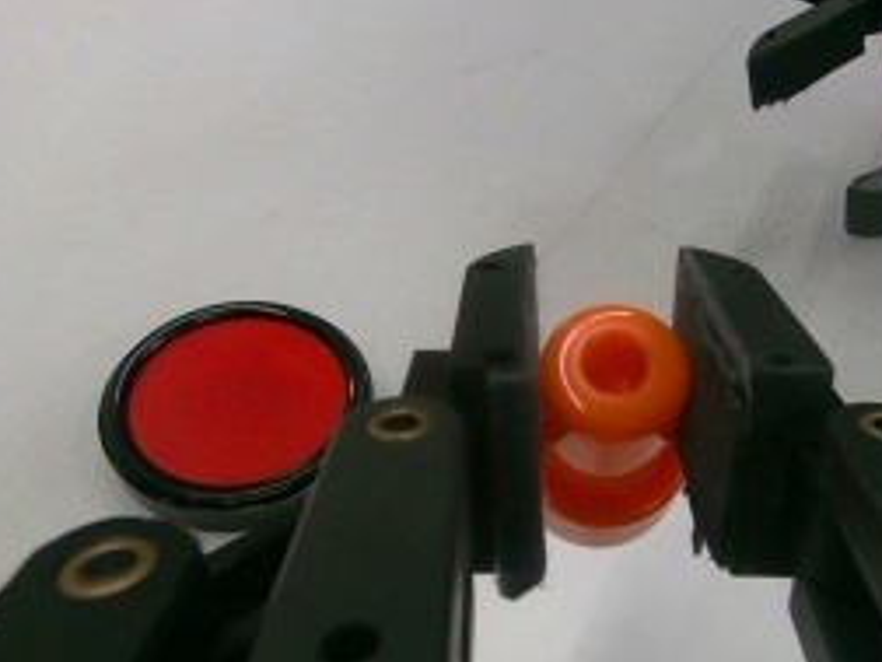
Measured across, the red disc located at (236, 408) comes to 0.055 m.
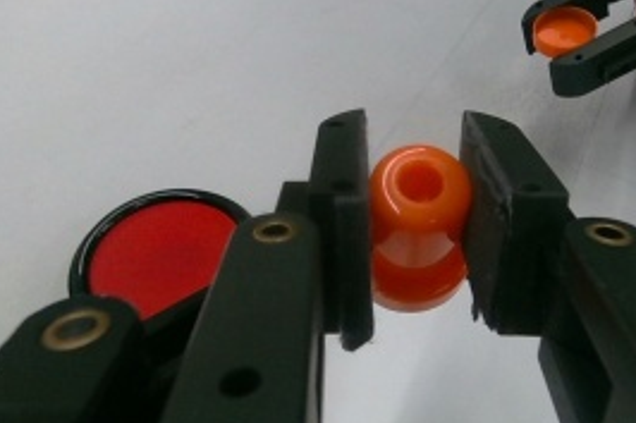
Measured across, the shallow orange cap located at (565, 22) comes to 0.026 m.
